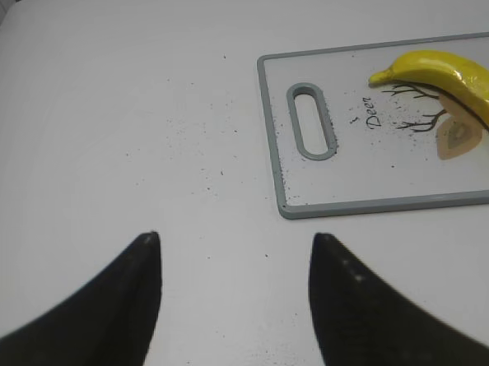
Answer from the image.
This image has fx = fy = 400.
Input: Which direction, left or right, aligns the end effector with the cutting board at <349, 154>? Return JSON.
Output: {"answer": "right"}
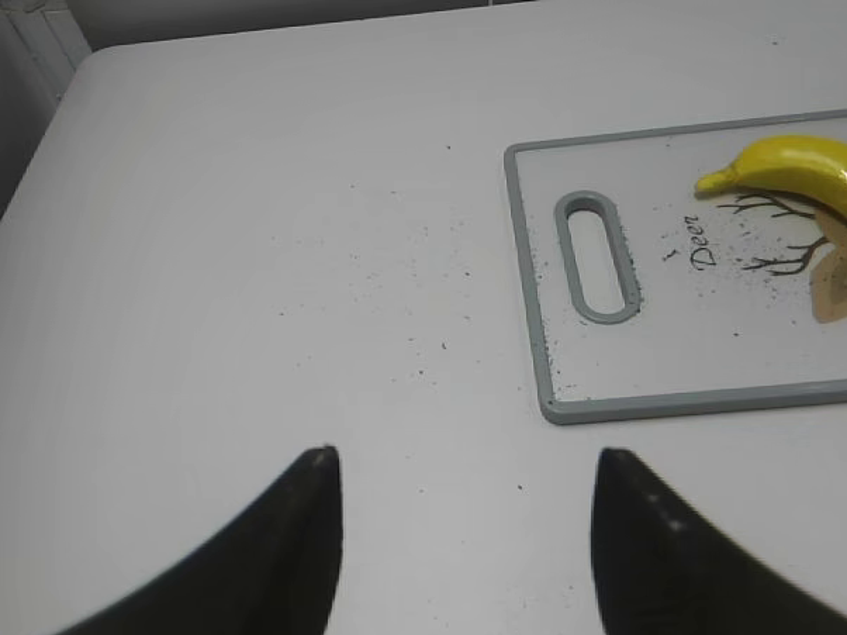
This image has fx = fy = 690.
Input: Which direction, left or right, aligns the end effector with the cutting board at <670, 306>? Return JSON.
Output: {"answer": "right"}
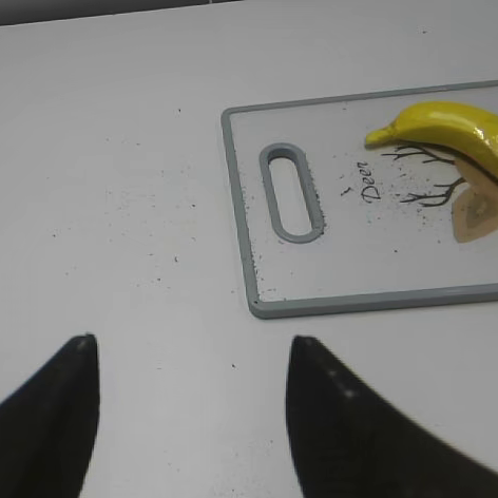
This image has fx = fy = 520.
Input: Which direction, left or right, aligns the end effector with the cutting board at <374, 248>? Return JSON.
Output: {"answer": "right"}
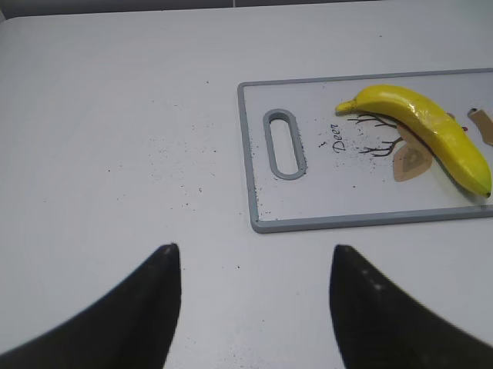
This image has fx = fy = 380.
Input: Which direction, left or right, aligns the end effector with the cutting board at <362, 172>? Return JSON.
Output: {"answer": "right"}
